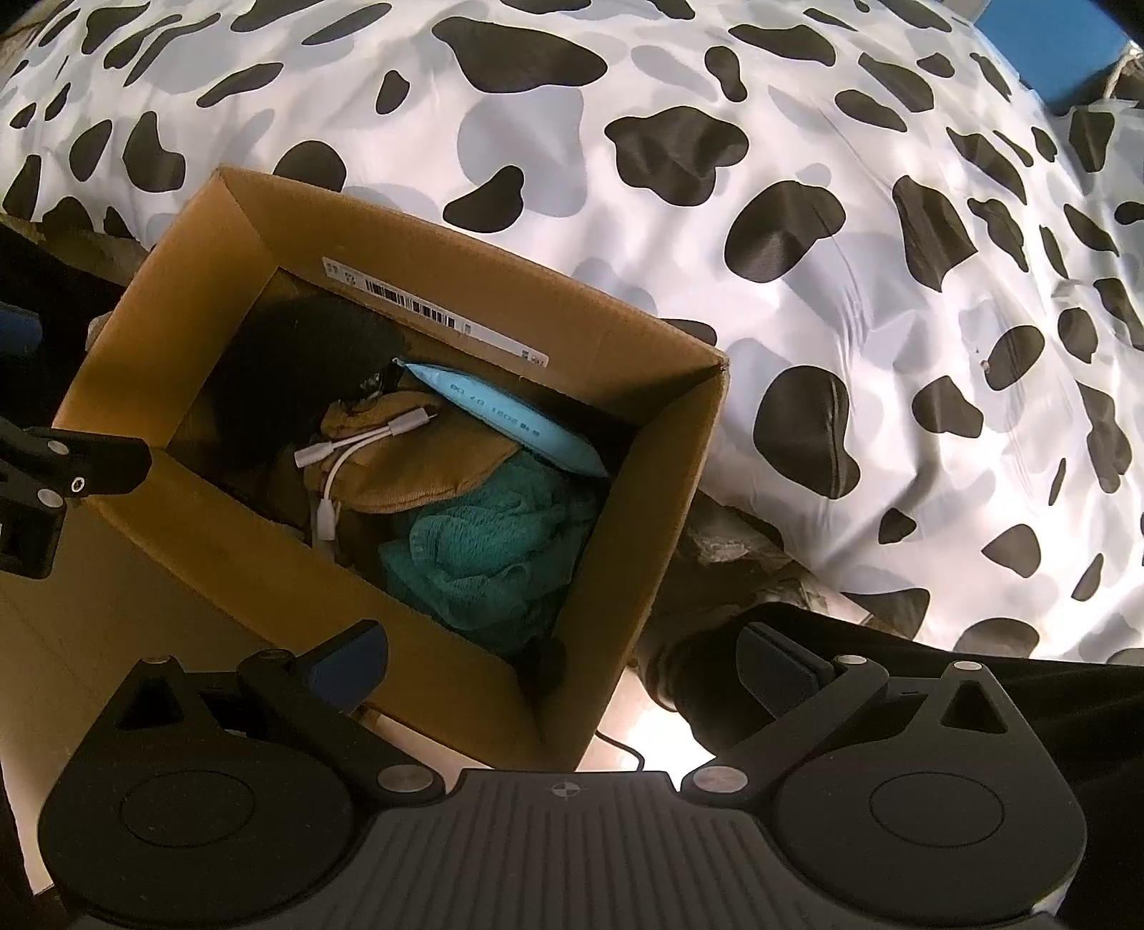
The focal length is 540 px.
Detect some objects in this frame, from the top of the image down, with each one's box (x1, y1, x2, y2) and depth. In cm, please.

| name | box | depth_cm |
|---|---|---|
| cardboard box | [56, 168, 728, 770] | 21.9 |
| black fabric item | [207, 294, 405, 470] | 26.4 |
| light blue packet | [395, 360, 608, 478] | 25.6 |
| brown fabric pouch | [305, 391, 520, 514] | 25.0 |
| teal mesh cloth | [379, 451, 597, 656] | 23.5 |

